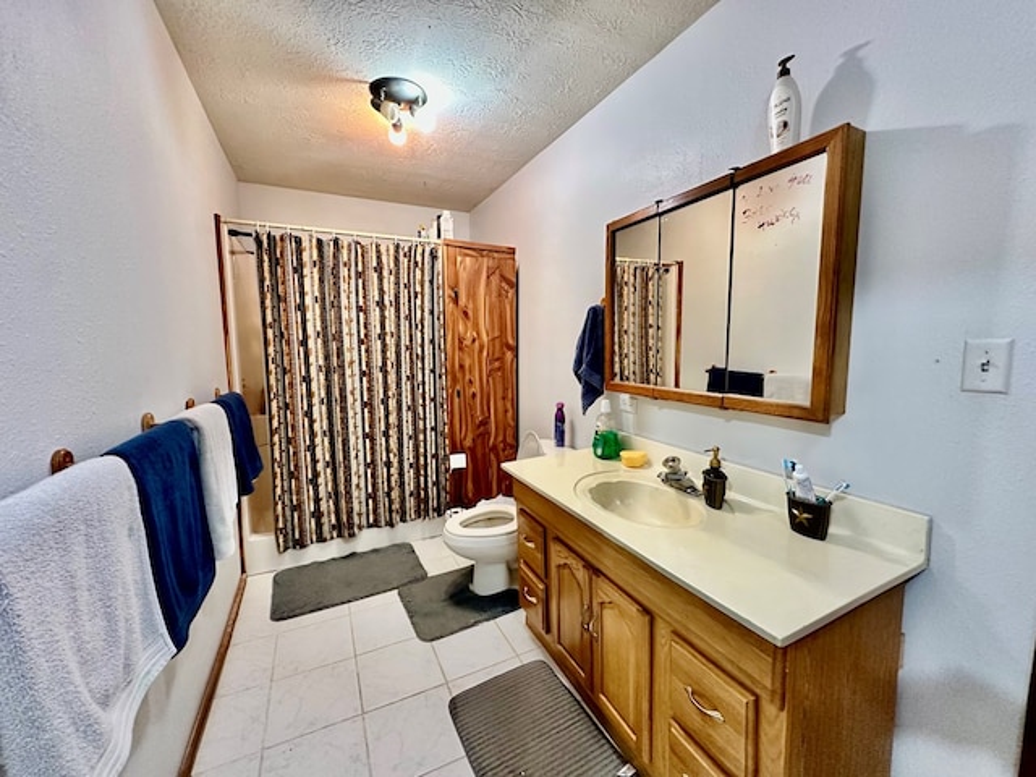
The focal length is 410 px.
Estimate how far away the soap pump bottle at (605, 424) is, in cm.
184.3
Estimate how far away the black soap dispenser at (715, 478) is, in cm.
131.7
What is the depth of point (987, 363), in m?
0.867
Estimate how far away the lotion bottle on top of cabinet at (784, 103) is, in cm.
111.4
